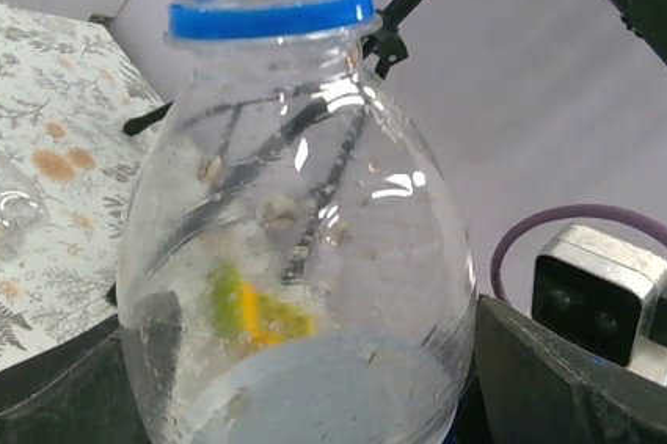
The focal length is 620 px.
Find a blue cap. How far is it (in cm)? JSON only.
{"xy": [192, 22], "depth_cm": 8.6}
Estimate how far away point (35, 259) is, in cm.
49.0
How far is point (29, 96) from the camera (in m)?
0.618
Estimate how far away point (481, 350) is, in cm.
14.2
